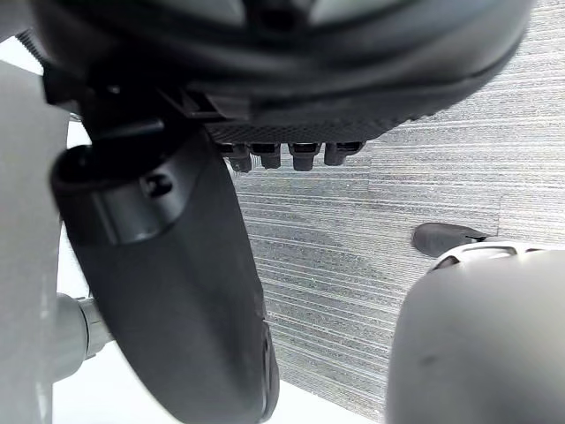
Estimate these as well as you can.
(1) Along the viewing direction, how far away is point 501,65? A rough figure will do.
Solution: Approx. 6 cm.
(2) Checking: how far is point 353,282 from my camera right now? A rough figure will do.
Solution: Approx. 62 cm.
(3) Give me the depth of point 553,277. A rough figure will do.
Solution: Approx. 13 cm.
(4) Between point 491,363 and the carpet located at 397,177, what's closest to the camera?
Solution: Point 491,363.
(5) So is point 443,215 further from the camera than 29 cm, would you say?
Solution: Yes.
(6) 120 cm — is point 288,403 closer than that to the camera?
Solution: Yes.
